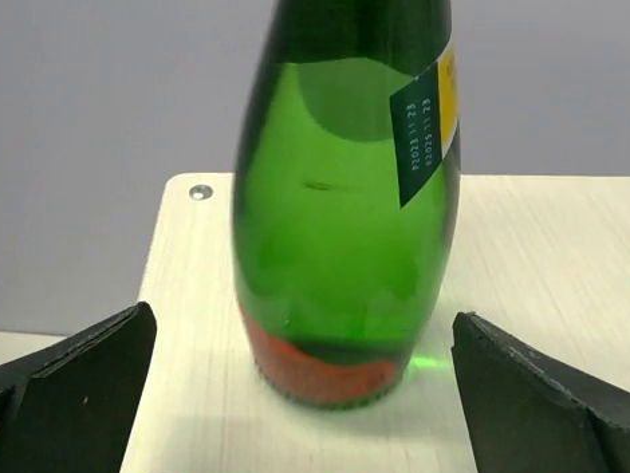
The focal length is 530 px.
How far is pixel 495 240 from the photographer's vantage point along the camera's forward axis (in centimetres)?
26.3

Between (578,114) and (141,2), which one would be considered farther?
(578,114)

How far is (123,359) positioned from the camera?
0.127 meters

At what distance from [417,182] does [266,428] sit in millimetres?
104

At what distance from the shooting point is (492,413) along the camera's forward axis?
0.372 feet

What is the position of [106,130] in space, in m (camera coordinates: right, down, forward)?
(-0.177, -0.090, 0.452)

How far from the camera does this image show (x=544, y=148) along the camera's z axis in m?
0.438

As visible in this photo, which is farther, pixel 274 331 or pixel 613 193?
pixel 613 193

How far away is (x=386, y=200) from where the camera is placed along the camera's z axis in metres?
0.125

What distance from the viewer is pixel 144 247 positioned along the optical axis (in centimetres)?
53.4

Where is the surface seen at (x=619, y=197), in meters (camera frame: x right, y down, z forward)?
(0.175, -0.022, 0.297)

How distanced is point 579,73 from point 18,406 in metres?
0.427

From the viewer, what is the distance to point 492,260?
251mm

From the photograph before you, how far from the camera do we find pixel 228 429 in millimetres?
177

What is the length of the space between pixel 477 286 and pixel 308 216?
0.442 feet

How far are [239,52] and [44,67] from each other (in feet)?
0.513

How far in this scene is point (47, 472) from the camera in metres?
0.092

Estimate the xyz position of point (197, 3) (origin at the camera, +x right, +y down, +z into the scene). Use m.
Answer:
(-0.083, -0.166, 0.381)

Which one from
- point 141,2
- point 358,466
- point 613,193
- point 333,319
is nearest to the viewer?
point 333,319

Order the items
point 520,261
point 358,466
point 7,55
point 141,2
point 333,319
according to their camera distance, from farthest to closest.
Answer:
point 7,55
point 141,2
point 520,261
point 358,466
point 333,319

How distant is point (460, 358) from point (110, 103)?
387mm

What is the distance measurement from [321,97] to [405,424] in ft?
0.398

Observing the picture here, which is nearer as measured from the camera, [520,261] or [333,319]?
[333,319]
